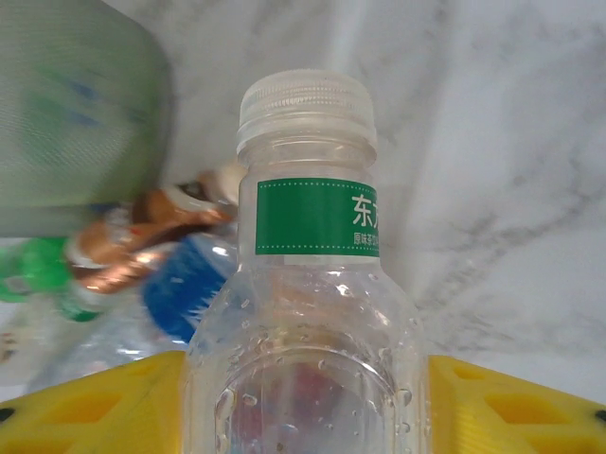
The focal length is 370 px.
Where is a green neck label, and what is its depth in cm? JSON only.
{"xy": [317, 218], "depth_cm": 8.8}
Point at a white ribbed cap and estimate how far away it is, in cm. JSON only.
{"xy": [305, 104], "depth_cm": 9.3}
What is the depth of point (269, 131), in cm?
9.3
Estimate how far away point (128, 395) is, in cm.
6.8
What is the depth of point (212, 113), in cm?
29.5
